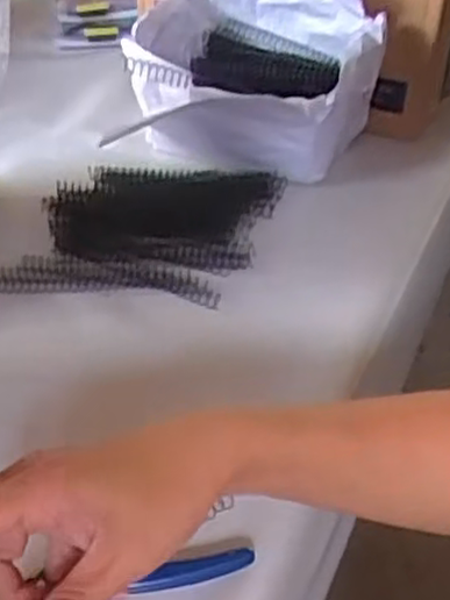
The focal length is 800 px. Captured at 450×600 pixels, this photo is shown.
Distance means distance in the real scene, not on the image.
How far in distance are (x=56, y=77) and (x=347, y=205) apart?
39.1 centimetres

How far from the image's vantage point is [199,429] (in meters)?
0.33

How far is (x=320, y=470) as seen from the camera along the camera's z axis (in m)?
0.35

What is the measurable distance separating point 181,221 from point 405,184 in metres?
0.20

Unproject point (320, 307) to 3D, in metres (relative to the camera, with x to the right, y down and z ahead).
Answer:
(0.066, 0.007, 0.581)

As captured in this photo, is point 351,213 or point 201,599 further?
point 351,213

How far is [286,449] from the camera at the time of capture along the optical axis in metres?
0.34

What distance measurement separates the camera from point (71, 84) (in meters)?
0.90

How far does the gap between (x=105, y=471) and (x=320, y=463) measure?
4.00 inches

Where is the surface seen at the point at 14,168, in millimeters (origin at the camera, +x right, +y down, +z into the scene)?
(-191, -117, 733)

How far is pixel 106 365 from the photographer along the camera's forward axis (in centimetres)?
52.4

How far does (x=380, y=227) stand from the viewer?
66.3 cm

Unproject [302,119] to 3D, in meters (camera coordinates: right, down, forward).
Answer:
(0.057, -0.134, 0.641)

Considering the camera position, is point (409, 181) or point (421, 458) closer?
point (421, 458)

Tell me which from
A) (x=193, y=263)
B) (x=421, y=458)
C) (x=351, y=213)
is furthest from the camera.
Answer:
(x=351, y=213)

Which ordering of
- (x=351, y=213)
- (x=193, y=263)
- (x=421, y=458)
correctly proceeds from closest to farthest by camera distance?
1. (x=421, y=458)
2. (x=193, y=263)
3. (x=351, y=213)

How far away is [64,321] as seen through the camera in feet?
1.84

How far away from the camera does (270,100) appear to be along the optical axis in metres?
0.62

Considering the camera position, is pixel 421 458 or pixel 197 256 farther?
pixel 197 256

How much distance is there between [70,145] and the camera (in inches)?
30.10

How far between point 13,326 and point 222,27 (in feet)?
1.23

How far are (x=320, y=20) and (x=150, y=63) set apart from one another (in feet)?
0.55

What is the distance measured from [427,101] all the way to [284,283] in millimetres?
262
